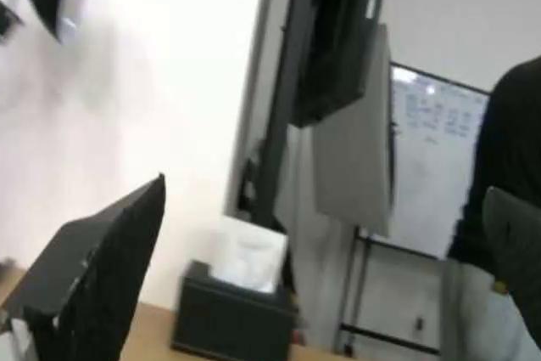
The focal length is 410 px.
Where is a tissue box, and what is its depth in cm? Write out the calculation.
Location: (228, 323)
Opposite edges: (179, 303), (292, 333)
Apparent size = sqrt((292 - 179)^2 + (333 - 303)^2) = 117 px
Actual size ≈ 19.3 cm
Distance from the camera = focal length * actual size / apparent size = 410 * 19.3 / 117 = 67.6 cm
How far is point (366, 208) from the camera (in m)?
1.974
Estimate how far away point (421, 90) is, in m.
2.784
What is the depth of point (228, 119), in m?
0.840
